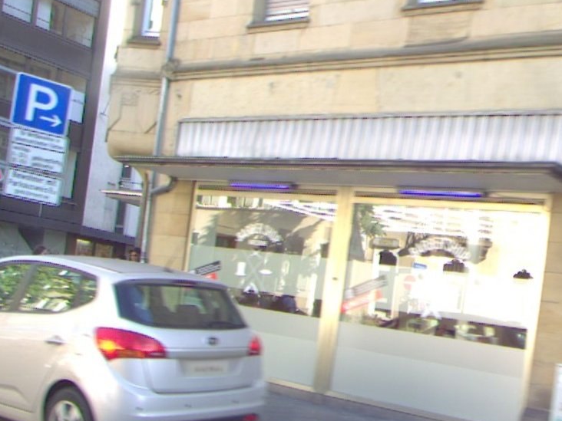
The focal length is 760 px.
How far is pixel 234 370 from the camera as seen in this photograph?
21.6ft

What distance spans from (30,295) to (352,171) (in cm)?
371

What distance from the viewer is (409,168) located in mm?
8441

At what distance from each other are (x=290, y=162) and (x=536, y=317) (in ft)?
11.5

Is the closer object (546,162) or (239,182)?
(546,162)

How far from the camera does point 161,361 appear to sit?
6.22 metres

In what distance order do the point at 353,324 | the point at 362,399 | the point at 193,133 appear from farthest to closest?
the point at 193,133 → the point at 353,324 → the point at 362,399

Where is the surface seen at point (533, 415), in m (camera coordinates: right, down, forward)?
(2.74, 2.14, 7.83)

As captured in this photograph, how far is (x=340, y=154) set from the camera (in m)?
10.3

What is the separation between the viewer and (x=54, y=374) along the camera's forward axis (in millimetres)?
6414

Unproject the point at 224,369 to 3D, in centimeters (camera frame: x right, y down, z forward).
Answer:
(-47, 130, 660)

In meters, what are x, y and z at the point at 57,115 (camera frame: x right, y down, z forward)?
(-2.60, -1.06, 10.24)

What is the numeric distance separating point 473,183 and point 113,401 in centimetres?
456

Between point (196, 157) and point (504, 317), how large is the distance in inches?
225

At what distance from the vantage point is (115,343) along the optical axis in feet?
20.5

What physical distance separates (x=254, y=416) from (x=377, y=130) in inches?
176

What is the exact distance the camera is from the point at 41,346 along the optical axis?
6.61 m

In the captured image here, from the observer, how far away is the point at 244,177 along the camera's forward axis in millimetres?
11136

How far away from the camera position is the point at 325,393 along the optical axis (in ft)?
32.7

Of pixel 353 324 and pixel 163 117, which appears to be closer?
pixel 353 324

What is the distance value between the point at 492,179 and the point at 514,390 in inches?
90.9

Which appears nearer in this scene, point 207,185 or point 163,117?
point 207,185

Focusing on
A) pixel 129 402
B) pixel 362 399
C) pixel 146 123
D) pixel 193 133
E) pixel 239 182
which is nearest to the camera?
pixel 129 402
